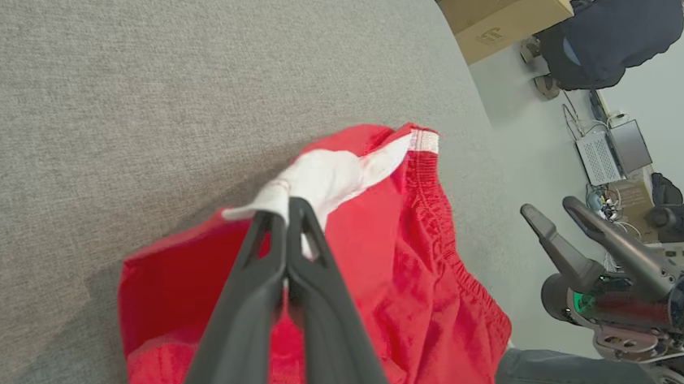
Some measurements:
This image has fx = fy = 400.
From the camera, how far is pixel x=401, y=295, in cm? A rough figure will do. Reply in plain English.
It's 27 centimeters away.
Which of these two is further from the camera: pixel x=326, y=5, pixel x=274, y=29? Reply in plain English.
Farther: pixel x=326, y=5
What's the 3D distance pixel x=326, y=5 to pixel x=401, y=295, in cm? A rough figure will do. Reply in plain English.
~25 centimeters
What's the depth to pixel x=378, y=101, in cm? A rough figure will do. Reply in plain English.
About 37 centimeters from the camera.
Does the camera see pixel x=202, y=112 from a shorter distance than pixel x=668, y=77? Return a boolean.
True
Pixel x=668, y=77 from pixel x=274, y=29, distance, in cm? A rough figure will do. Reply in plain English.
369 centimeters or so.
